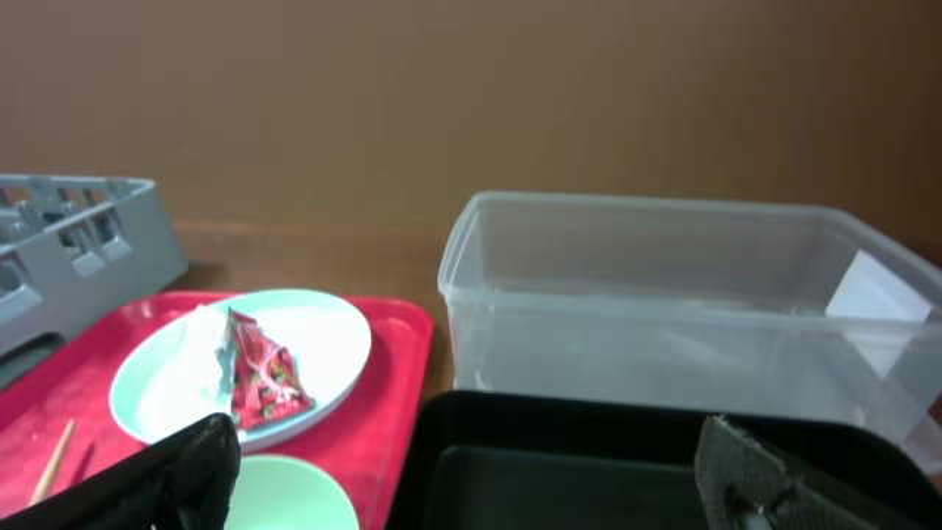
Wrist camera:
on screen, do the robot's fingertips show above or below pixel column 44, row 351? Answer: below
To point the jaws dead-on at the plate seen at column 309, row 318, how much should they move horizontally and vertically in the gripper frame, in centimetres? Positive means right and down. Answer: -14.2, 15.0
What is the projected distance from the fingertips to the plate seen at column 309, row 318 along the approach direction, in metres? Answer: 0.294
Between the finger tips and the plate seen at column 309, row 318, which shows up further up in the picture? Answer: the plate seen at column 309, row 318
